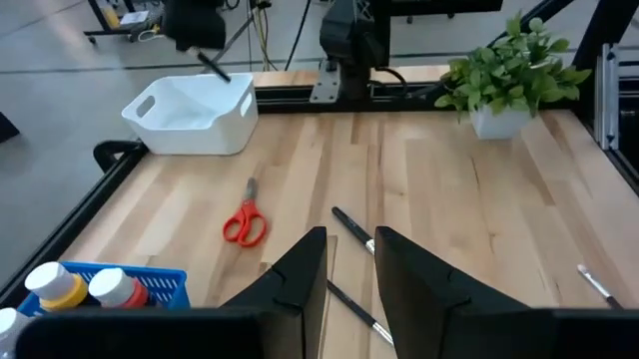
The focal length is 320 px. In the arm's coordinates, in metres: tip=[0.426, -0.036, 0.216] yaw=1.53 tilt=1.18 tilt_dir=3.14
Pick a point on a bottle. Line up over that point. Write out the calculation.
Bottle: pixel (61, 288)
Where the gripper would land: below the picture
Offset right in the picture ≈ -0.253 m
Offset up in the picture ≈ 0.075 m
Picture right, in the arm's axes = (cos(yaw), sin(yaw)) = (cos(1.53), sin(1.53)) = (0.041, 0.999)
Picture up, in the arm's axes = (-sin(yaw), cos(yaw)) = (-0.999, 0.041)
Move = offset right · picture right + offset up · picture up = -0.253 · (0.041, 0.999) + 0.075 · (-0.999, 0.041) = (-0.085, -0.250) m
Goal = tip + move = (0.426, -0.036) + (-0.085, -0.250) = (0.341, -0.286) m
Distance to move = √((-0.085)² + (-0.250)²) = 0.264 m
Lined up before the move (within 0.02 m)? 0.264 ≥ 0.02, so no
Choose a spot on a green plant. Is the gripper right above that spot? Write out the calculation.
Green plant: pixel (511, 74)
Where the gripper would land: below the picture
Offset right in the picture ≈ 0.223 m
Offset up in the picture ≈ 0.330 m
Picture right, in the arm's axes = (cos(yaw), sin(yaw)) = (cos(1.53), sin(1.53)) = (0.041, 0.999)
Picture up, in the arm's axes = (-sin(yaw), cos(yaw)) = (-0.999, 0.041)
Move = offset right · picture right + offset up · picture up = 0.223 · (0.041, 0.999) + 0.330 · (-0.999, 0.041) = (-0.321, 0.236) m
Goal = tip + move = (0.426, -0.036) + (-0.321, 0.236) = (0.105, 0.200) m
Distance to move = √((-0.321)² + 0.236²) = 0.398 m
Lined up (within 0.02 m)? 0.398 ≥ 0.02, so no
